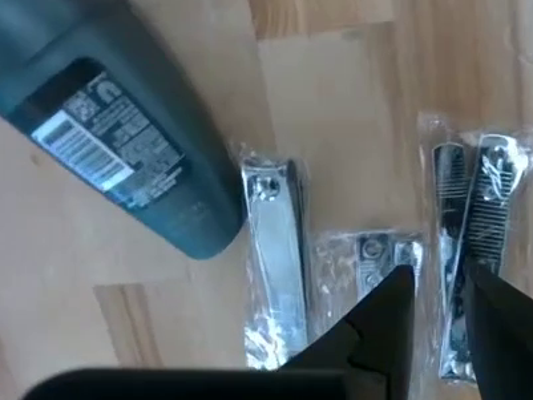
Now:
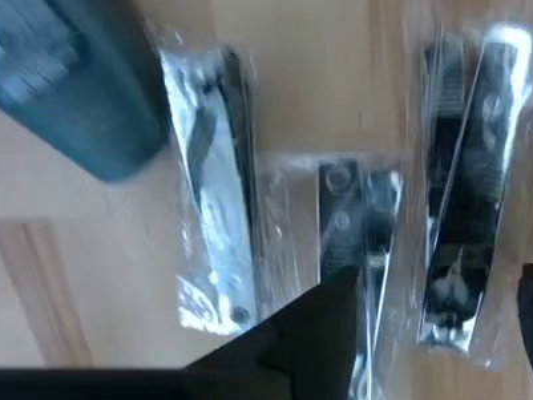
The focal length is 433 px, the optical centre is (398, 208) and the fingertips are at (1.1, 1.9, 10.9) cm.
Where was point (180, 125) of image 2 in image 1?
[252, 215]
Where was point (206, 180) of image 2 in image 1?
[271, 253]
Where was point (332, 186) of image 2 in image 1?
[368, 254]
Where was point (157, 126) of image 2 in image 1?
[236, 217]
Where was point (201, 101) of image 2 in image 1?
[268, 198]
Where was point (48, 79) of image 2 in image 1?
[162, 188]
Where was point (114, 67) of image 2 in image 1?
[207, 177]
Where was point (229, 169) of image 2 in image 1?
[289, 244]
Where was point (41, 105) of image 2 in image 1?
[154, 206]
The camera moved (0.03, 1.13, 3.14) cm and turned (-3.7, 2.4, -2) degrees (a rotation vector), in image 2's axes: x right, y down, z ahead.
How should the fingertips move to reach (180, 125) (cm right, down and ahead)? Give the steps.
Same point in image 1: (252, 215)
Lens distortion: small
With the camera's turn undone = (252, 215) rotated by (3.7, -2.4, 2) degrees = (232, 181)
Disparity in y = 181 - 125 = 56 px
Pixels from centre = 181 - 208 = -27 px
Depth = (focal length · move down - pixels from centre · move ahead) / disparity = (433 · 1.13 - (-27) · 3.14) / 56 = (489.29 - (-84.78)) / 56 = 574.07 / 56 = 10.3 cm
Right of the camera = (x - centre x) · depth / focal length = (180 - 398) · 10.3 / 433 = -5.2 cm
Down from the camera = (y - centre y) · depth / focal length = (125 - 208) · 10.3 / 433 = -2.0 cm
From the fingertips = (right, down, depth) - fingertips = (-5.2, -2.0, 10.3) - (1.1, 1.9, 10.9) = (-6.3, -3.9, -0.6) cm
Would closing now pinch that exact spot? no
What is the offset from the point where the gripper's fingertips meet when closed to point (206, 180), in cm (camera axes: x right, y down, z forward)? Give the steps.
Same point in image 1: (271, 253)
Lens distortion: small
With the camera's turn undone = (271, 253) rotated by (3.7, -2.4, 2) degrees = (251, 220)
Disparity in x = 251 - 206 = 45 px
Pixels from centre = 251 - 398 = -147 px
Depth = (focal length · move right - pixels from centre · move ahead) / disparity = (433 · 0.03 - (-147) · 3.14) / 45 = (12.99 - (-461.58)) / 45 = 474.57 / 45 = 10.5 cm
Right of the camera = (x - centre x) · depth / focal length = (206 - 398) · 10.5 / 433 = -4.7 cm
Down from the camera = (y - centre y) · depth / focal length = (180 - 208) · 10.5 / 433 = -0.7 cm
From the fingertips = (right, down, depth) - fingertips = (-4.7, -0.7, 10.5) - (1.1, 1.9, 10.9) = (-5.8, -2.6, -0.4) cm
Would closing now pinch that exact spot? no
